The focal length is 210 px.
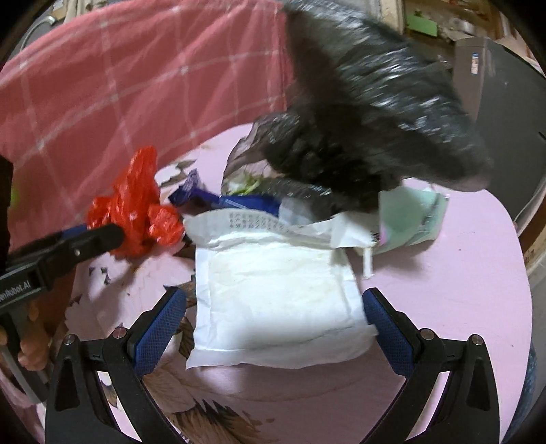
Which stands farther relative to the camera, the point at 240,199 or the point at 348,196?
the point at 240,199

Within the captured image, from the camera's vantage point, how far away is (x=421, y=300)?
0.100 m

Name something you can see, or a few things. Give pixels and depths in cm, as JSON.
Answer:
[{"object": "pale green packet", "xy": [413, 219], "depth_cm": 9.1}, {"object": "crumpled black plastic bag", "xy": [369, 113], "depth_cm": 5.4}, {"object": "printed paper slip", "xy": [259, 222], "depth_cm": 11.4}]

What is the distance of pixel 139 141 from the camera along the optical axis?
8.12 inches

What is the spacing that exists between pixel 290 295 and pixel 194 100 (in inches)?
11.13

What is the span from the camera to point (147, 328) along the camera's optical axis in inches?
2.65

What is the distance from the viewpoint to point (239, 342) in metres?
0.090

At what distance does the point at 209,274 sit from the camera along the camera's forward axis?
114 mm

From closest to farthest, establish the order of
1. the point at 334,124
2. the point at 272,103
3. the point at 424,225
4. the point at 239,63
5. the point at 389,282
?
the point at 334,124, the point at 424,225, the point at 389,282, the point at 239,63, the point at 272,103

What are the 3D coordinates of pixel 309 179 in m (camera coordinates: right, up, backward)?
(0.022, 0.027, -0.114)

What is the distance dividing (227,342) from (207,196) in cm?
9.0

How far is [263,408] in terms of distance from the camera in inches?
2.90

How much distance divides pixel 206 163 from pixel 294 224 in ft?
0.554

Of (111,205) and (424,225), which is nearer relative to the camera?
(424,225)

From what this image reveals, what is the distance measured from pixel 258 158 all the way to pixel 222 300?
88mm

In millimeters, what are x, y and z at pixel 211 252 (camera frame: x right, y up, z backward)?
(-35, -15, -120)

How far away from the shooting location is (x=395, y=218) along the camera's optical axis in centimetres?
9.0

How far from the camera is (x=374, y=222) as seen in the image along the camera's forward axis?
100 millimetres
